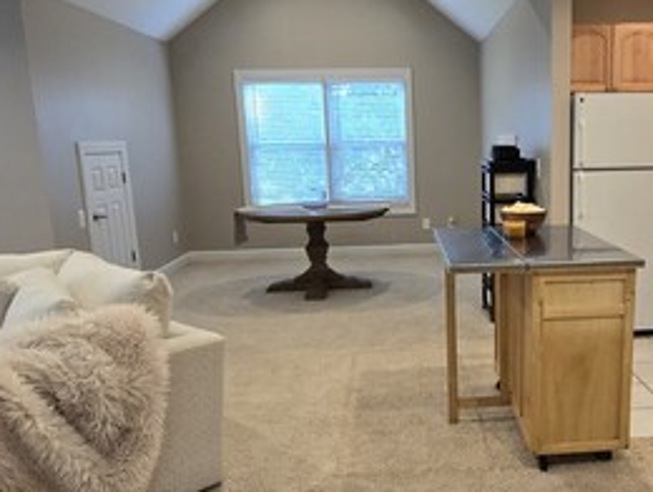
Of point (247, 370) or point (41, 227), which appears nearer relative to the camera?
point (247, 370)

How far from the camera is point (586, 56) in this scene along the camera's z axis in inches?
171

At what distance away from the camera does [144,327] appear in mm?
2333

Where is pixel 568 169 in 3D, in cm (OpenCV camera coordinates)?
(163, -51, 410)

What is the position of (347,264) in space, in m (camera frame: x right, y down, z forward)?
(0.32, 0.23, 7.38)

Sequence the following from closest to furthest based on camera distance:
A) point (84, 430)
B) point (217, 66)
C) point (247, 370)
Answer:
point (84, 430)
point (247, 370)
point (217, 66)

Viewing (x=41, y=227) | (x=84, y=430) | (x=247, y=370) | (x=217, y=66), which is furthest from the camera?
(x=217, y=66)

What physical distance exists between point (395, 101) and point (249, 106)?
167cm

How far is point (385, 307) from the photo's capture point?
540cm

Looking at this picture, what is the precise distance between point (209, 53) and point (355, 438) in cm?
590

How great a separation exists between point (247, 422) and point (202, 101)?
5.35 meters

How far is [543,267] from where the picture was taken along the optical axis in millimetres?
2366

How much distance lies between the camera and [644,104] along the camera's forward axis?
12.7 ft

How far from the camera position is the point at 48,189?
17.4 ft

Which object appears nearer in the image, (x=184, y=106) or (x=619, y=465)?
(x=619, y=465)

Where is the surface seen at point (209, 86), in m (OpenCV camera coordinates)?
(-1.18, -1.77, 7.93)

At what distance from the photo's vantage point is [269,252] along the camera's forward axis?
8.09 meters

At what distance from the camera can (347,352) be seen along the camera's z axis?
4.28 m

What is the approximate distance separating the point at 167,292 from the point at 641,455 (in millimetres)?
2040

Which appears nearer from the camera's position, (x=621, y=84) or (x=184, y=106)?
(x=621, y=84)

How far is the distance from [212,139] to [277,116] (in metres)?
0.78

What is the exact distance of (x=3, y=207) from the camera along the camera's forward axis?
5.34m

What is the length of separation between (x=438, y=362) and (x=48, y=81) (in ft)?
11.8
